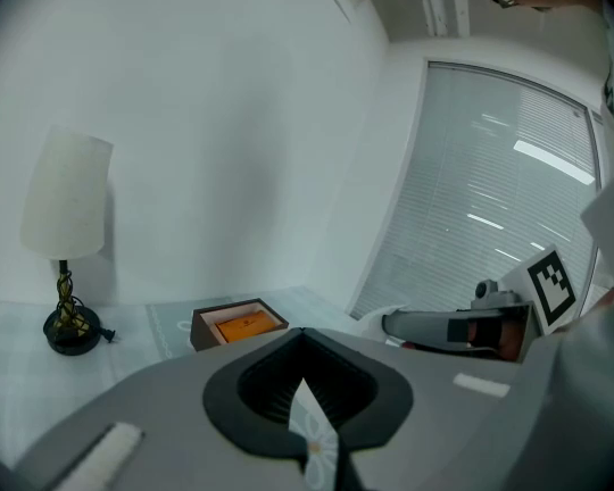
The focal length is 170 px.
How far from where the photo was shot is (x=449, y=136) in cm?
64.4

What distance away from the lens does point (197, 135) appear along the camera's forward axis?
1.086 feet

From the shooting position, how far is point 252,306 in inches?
18.18

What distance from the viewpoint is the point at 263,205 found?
0.57 m

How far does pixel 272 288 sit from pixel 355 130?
935 millimetres

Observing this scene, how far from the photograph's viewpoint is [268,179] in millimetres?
547

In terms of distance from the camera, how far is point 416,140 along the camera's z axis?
735mm

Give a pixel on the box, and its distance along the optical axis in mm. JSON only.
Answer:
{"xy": [240, 325], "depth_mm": 361}

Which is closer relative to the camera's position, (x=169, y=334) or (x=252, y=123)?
(x=169, y=334)

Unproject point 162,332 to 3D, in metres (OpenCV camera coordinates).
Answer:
(-0.346, 0.207, 0.310)

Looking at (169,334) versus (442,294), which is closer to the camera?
(169,334)

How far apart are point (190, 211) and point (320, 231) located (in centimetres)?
63.3

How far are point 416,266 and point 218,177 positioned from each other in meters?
0.84

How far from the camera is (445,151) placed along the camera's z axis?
0.66 metres

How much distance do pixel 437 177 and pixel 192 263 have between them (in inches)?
41.48

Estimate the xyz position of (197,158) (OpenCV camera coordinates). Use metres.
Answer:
(-0.269, -0.215, 0.354)

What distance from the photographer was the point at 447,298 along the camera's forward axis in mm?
617
